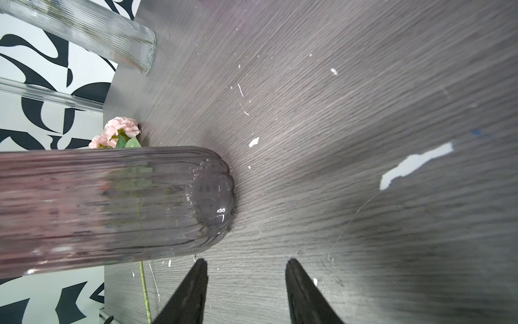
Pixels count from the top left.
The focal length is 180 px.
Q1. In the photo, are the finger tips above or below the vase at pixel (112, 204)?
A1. below

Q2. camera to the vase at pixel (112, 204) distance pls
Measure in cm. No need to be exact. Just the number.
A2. 13

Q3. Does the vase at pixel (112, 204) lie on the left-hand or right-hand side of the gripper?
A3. left

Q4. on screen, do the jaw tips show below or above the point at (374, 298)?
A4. above

